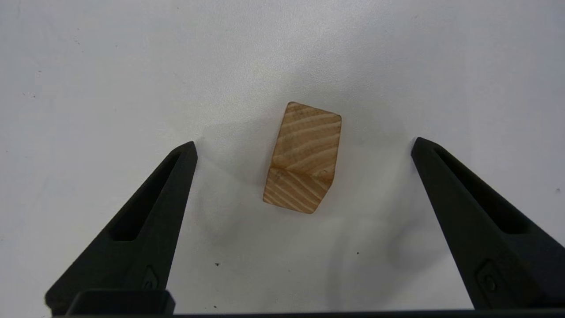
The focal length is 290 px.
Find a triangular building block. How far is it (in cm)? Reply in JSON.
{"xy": [305, 157], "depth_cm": 10.9}
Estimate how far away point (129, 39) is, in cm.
12.1
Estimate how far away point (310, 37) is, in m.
0.12
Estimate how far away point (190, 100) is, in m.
0.13
